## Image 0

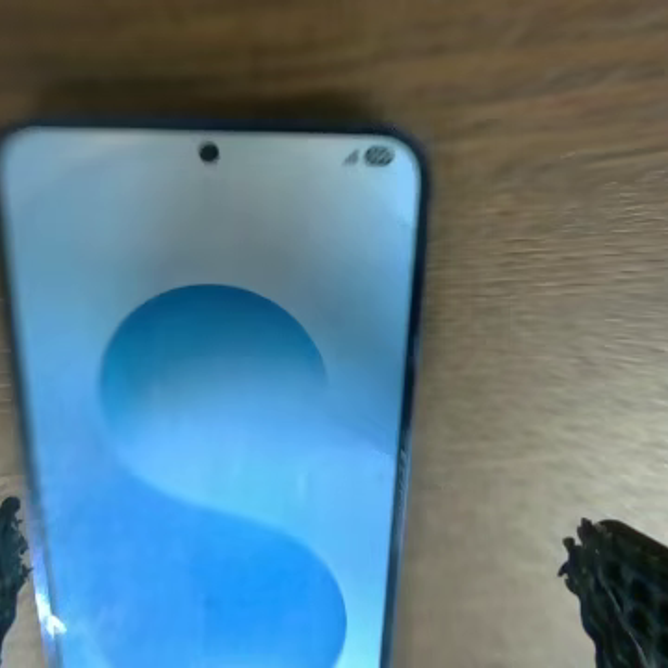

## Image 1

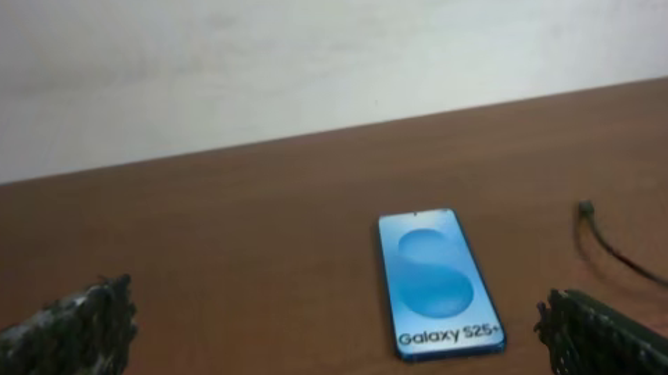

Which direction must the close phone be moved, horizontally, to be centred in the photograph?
left
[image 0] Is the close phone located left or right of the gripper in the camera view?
left
